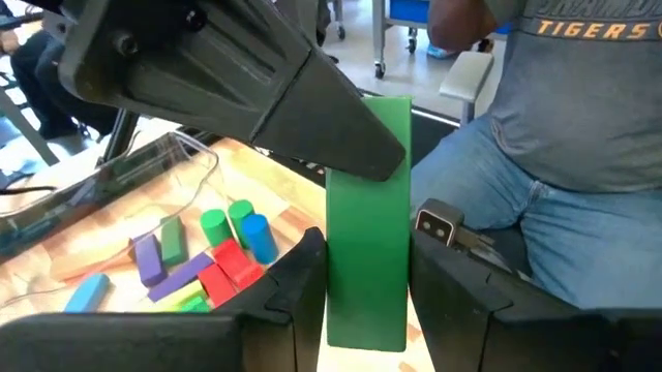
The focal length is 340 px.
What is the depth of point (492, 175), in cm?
75.3
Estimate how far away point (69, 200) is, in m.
0.476
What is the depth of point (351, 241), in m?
0.097
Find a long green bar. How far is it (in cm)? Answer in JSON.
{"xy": [368, 216], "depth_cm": 9.6}
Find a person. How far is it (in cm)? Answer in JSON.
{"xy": [559, 155], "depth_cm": 64.8}
